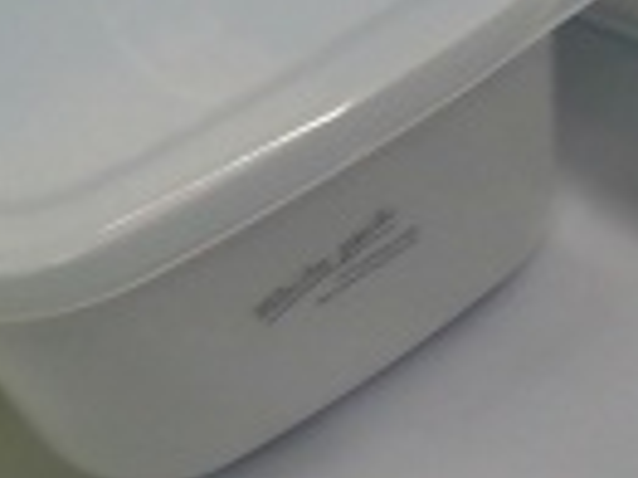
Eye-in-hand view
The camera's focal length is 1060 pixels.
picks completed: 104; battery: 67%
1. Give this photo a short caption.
Blurry close-up of a pale lidded tub
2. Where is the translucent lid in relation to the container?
The lid is on top of the container.
3. what is distance of the white square lidded container located at <187, 95> to the camera
A rough figure will do.
6 inches.
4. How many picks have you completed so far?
104 picks
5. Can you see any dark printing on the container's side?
Yes, there is.
6. Say how far point <635, 348> is from the white square lidded container located at <187, 95>. A rough figure will do.
3 inches.
